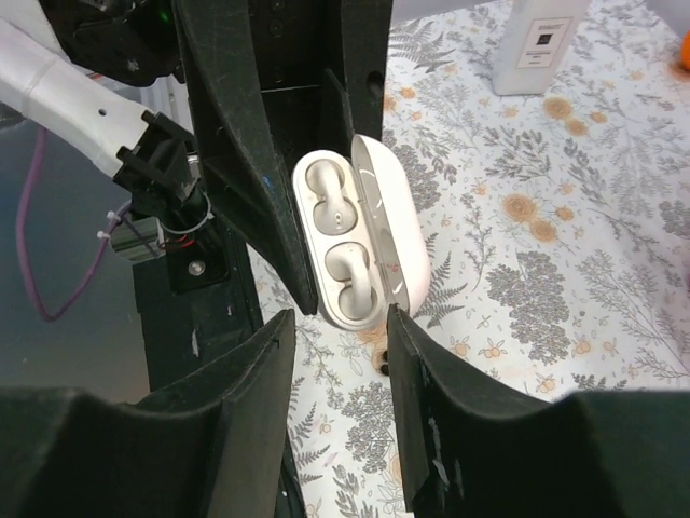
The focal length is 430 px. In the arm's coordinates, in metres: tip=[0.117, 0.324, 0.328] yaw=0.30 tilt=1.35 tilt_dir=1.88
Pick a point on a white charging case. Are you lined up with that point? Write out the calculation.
White charging case: at (374, 183)
Going straight down, the gripper lands at: (341, 318)
Offset right in the picture ≈ 0.012 m
Offset up in the picture ≈ 0.036 m
Picture right, in the arm's axes = (cos(yaw), sin(yaw)) = (cos(0.30), sin(0.30)) = (0.955, 0.296)
Picture up, in the arm's axes = (-sin(yaw), cos(yaw)) = (-0.296, 0.955)
Move = offset right × picture right + offset up × picture up = 0.012 × (0.955, 0.296) + 0.036 × (-0.296, 0.955) = (0.001, 0.038) m
New position = tip + move = (0.117, 0.324) + (0.001, 0.038) = (0.118, 0.362) m
Length of the move = √(0.001² + 0.038²) = 0.038 m
Lined up (within 0.02 m)? 0.038 ≥ 0.02, so no
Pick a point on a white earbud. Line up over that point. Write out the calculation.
White earbud: at (348, 258)
Going straight down, the gripper lands at: (341, 318)
Offset right in the picture ≈ 0.003 m
Offset up in the picture ≈ 0.017 m
Picture right, in the arm's axes = (cos(yaw), sin(yaw)) = (cos(0.30), sin(0.30)) = (0.955, 0.296)
Picture up, in the arm's axes = (-sin(yaw), cos(yaw)) = (-0.296, 0.955)
Move = offset right × picture right + offset up × picture up = 0.003 × (0.955, 0.296) + 0.017 × (-0.296, 0.955) = (-0.002, 0.017) m
New position = tip + move = (0.117, 0.324) + (-0.002, 0.017) = (0.115, 0.341) m
Length of the move = √((-0.002)² + 0.017²) = 0.017 m
Lined up before the move (within 0.02 m)? 0.017 < 0.02, so yes
